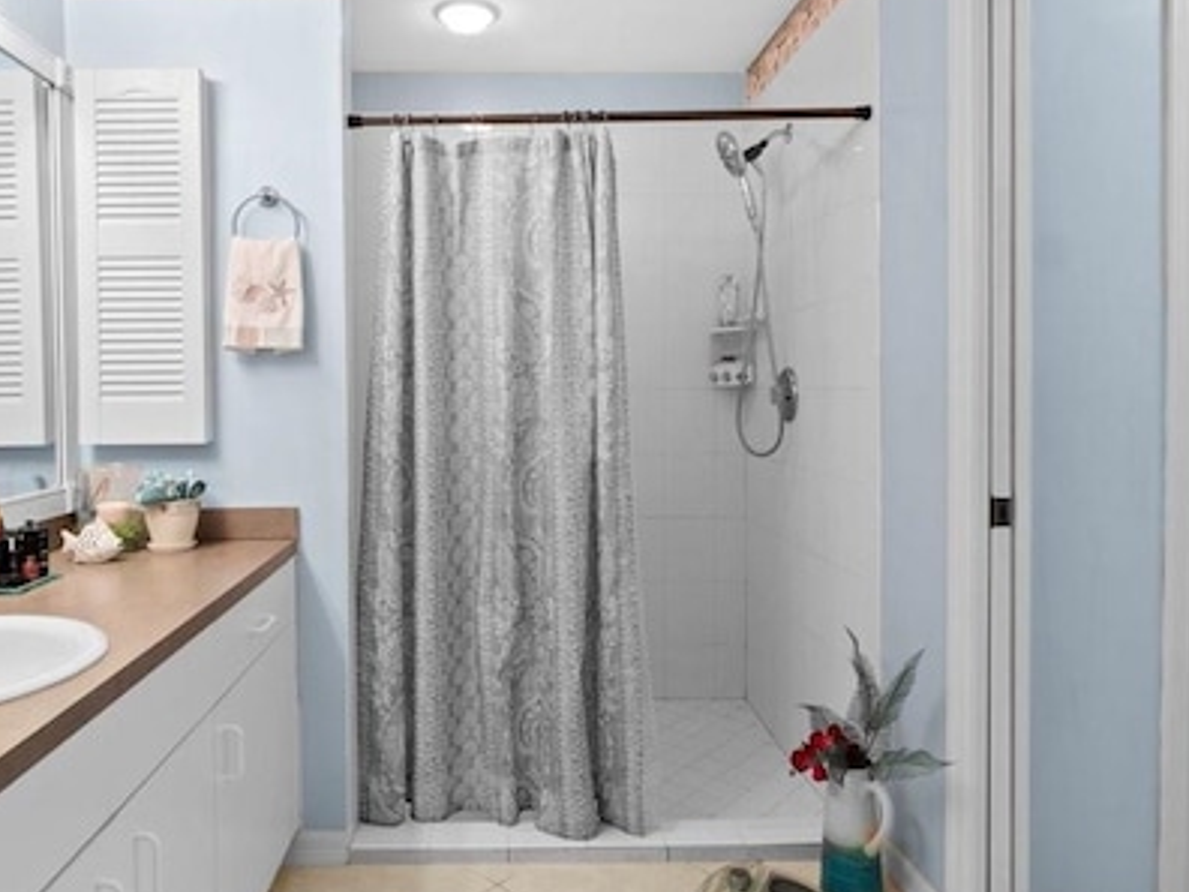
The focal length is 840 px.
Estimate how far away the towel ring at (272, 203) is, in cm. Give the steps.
Edge pixels: (229, 217), (305, 217)
Actual size ≈ 19.2 cm
Size in pixels = 305 - 229 = 76 px
Distance = focal length · actual size / size in pixels = 840 · 19.2 / 76 = 212.2 cm
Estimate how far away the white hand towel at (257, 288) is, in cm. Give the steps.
Edge pixels: (263, 238), (263, 351)
Actual size ≈ 27.7 cm
Size in pixels = 351 - 238 = 113 px
Distance = focal length · actual size / size in pixels = 840 · 27.7 / 113 = 205.9 cm
